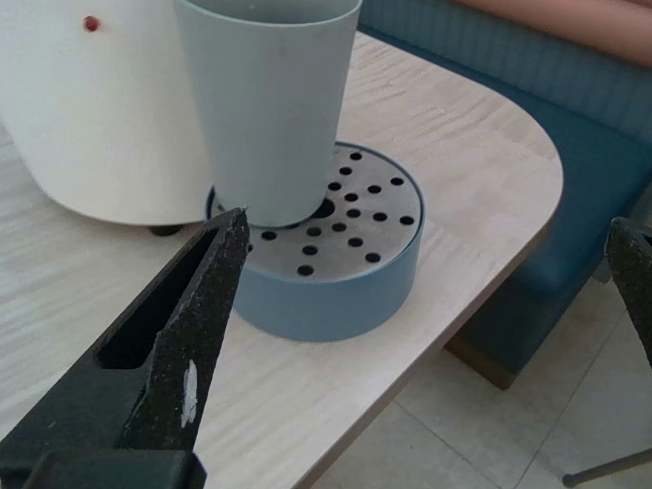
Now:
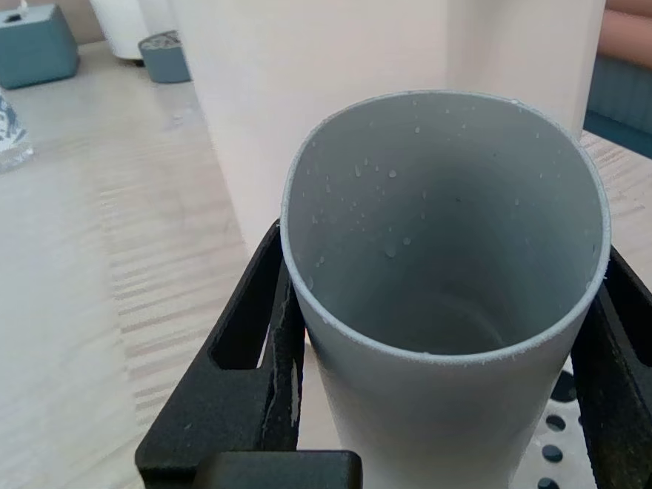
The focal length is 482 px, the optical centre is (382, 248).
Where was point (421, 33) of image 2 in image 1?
out of view
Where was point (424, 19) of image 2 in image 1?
out of view
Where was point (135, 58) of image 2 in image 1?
out of view
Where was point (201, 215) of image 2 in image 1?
out of view
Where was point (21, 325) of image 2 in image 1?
out of view
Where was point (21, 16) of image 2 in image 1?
out of view
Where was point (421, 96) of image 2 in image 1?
out of view
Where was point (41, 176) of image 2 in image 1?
out of view
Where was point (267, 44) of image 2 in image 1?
out of view
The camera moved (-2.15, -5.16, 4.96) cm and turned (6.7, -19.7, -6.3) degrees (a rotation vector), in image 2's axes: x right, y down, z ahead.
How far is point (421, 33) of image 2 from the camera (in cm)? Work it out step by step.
Match in image 1: out of view, so can't triangulate
Depth ≈ 16.6 cm
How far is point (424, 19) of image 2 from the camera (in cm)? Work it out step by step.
Match in image 1: out of view, so can't triangulate
Depth ≈ 16.3 cm
